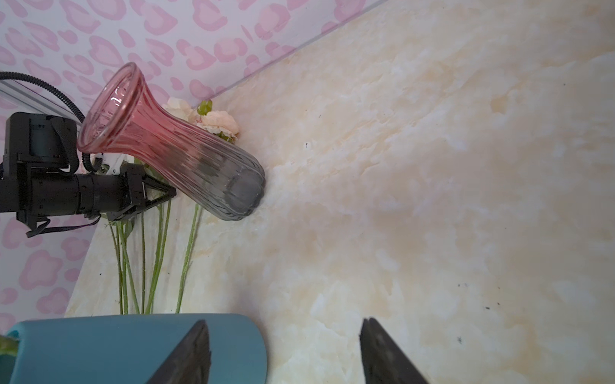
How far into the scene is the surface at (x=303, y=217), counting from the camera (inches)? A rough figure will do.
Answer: Somewhere near 13 in.
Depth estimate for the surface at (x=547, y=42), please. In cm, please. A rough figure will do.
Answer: It's 28 cm away.
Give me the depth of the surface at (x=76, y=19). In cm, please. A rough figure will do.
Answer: 46 cm, roughly.
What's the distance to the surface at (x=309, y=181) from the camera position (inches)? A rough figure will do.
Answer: 14 in from the camera.
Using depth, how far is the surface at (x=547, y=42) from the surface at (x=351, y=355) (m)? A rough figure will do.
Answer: Just about 0.35 m.
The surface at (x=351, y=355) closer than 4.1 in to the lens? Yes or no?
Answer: No
